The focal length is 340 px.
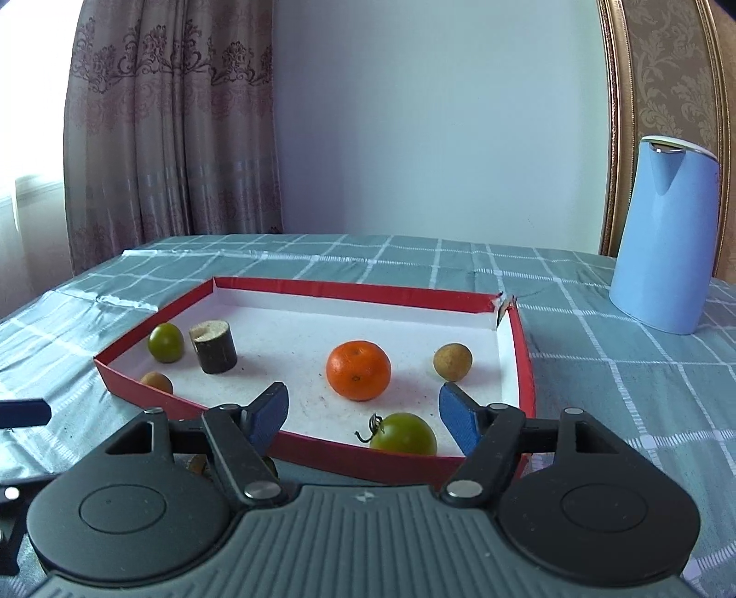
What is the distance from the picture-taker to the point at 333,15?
37.81 inches

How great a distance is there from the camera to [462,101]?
36.08 inches

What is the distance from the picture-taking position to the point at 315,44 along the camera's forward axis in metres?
1.043

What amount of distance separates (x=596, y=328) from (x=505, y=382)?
0.172 meters

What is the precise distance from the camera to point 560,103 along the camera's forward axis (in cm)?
76.5

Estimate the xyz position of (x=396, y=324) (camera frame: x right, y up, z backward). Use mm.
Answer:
(30, -16, -332)

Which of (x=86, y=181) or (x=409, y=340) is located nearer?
(x=409, y=340)

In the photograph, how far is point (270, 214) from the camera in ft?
4.634

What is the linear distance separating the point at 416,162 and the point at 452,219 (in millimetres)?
227

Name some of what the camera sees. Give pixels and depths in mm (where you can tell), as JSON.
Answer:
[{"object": "green tomato", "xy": [404, 435], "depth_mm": 166}, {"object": "dark cut cylinder", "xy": [213, 347], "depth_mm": 253}, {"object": "red box", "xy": [350, 291], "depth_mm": 342}, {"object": "small brown fruit", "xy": [158, 383]}, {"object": "brown longan", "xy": [453, 362], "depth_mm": 241}, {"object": "green fruit", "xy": [166, 343], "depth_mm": 267}]

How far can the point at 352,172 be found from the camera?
1204mm

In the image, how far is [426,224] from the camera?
1147 mm

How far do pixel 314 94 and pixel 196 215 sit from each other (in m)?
0.641

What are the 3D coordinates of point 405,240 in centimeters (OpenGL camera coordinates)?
(7.6, 12.5, -63.3)

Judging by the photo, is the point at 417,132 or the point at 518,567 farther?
the point at 417,132

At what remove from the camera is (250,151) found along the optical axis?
1.236 meters

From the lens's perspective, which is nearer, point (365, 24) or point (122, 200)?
point (122, 200)

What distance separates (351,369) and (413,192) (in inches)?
39.83
